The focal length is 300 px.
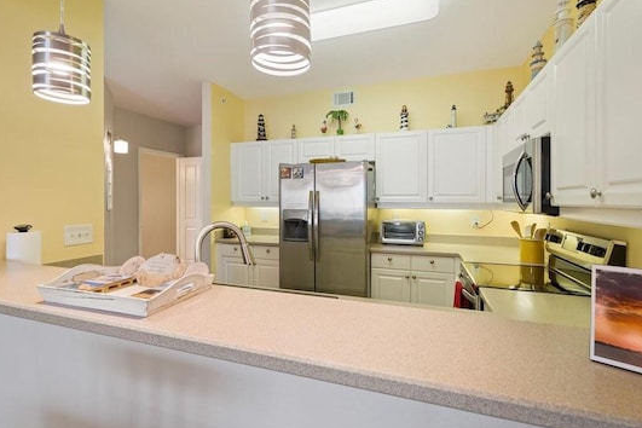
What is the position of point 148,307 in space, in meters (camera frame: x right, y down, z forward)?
(-0.44, 0.24, 0.77)

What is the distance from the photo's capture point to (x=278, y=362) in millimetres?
608

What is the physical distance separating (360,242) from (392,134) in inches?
48.9

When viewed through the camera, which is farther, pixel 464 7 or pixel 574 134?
pixel 464 7

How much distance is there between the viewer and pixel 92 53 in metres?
1.91

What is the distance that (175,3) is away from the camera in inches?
80.9

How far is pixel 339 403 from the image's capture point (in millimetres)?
732

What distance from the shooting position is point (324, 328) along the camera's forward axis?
2.41 feet

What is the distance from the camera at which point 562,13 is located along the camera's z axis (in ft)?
5.07

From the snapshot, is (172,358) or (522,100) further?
(522,100)

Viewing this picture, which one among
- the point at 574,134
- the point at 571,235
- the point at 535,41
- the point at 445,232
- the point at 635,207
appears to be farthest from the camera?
the point at 445,232

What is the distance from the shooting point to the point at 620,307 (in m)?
0.55

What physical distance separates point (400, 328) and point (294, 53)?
0.88 meters

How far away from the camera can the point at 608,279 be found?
0.56m

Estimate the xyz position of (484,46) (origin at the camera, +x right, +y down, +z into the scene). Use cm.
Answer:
(146, -150, 273)

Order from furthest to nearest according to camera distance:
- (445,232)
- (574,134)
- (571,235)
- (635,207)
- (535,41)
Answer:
(445,232) > (535,41) > (571,235) > (574,134) > (635,207)

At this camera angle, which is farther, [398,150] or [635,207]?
[398,150]

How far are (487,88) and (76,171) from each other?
12.3 feet

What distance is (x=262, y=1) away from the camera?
950 millimetres

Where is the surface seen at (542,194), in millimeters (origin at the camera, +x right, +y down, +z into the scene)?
(1167, -108, 1636)

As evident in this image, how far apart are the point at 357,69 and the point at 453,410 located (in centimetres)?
319

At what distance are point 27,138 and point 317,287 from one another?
2.50 metres

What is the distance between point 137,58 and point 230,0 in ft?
4.92
